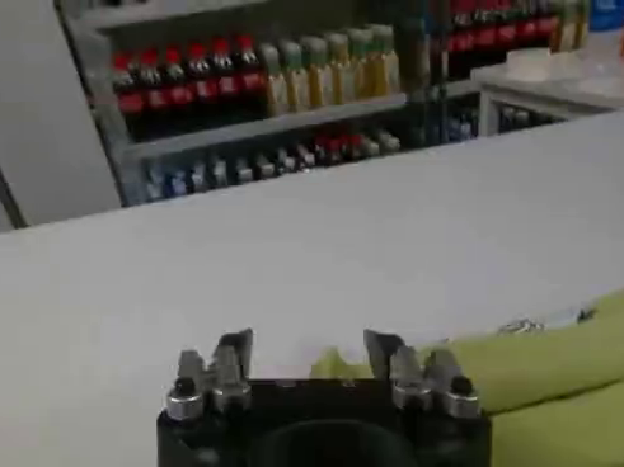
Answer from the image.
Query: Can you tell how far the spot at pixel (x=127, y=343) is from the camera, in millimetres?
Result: 335mm
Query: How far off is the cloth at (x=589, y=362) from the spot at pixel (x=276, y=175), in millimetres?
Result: 1213mm
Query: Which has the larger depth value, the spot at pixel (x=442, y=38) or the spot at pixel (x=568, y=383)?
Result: the spot at pixel (x=442, y=38)
